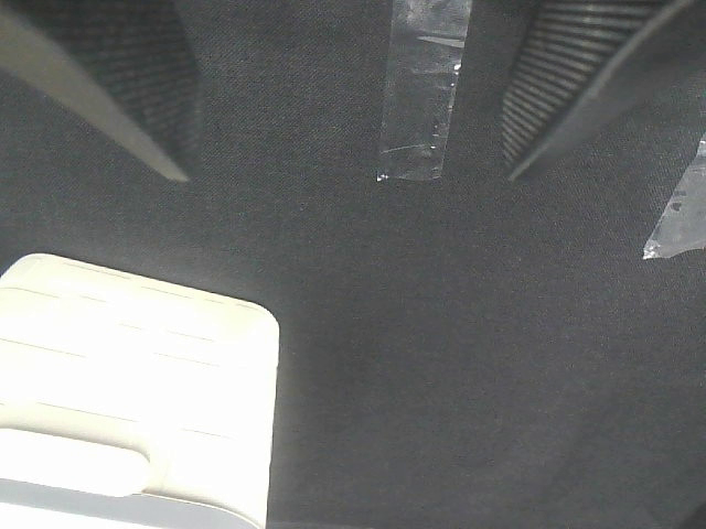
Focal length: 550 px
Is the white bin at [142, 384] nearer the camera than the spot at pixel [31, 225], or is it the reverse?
The white bin at [142, 384].

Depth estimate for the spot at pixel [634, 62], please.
7.3 cm.

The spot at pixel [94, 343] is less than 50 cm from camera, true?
Yes.

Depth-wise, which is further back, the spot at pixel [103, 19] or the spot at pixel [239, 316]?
The spot at pixel [239, 316].

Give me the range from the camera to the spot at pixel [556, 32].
9.1 cm.

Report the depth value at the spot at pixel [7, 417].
30.1 cm.

